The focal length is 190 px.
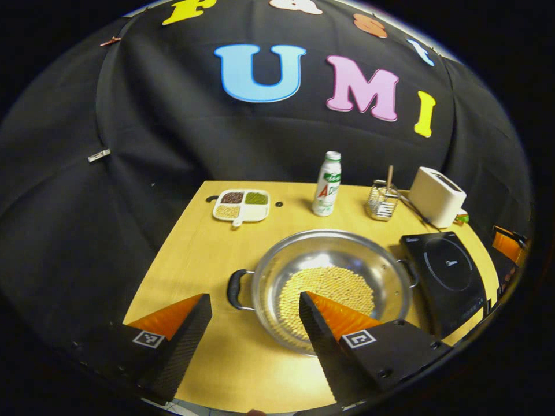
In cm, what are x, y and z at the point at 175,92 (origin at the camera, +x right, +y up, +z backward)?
(-33.8, 47.1, -45.3)

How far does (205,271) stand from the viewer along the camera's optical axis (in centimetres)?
33.2

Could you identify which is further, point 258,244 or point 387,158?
point 387,158

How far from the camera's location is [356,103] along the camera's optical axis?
58.6cm

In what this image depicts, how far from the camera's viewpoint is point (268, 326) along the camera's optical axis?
0.665 ft

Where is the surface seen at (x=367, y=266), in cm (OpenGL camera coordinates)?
(18.8, -13.2, -33.1)

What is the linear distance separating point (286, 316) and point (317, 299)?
188 millimetres

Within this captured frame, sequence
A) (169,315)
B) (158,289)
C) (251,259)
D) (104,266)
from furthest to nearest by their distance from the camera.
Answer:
(104,266) > (251,259) > (158,289) > (169,315)

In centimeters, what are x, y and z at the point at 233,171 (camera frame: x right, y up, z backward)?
(-17.1, 16.7, -70.7)

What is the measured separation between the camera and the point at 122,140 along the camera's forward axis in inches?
18.59

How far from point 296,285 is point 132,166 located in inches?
28.80

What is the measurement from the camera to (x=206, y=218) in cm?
48.8

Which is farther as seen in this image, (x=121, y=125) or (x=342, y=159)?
(x=342, y=159)

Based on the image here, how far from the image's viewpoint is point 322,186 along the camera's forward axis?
18.95 inches

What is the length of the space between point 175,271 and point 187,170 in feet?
1.608

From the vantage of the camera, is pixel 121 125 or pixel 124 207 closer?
pixel 121 125

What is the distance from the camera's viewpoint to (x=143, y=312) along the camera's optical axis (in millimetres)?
216

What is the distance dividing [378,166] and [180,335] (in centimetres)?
92.5

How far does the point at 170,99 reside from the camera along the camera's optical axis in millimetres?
466

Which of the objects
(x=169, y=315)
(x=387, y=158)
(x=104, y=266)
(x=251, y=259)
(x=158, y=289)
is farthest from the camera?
(x=387, y=158)

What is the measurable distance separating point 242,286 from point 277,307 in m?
0.080

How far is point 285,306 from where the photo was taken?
279 millimetres

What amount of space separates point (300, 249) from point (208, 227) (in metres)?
0.250
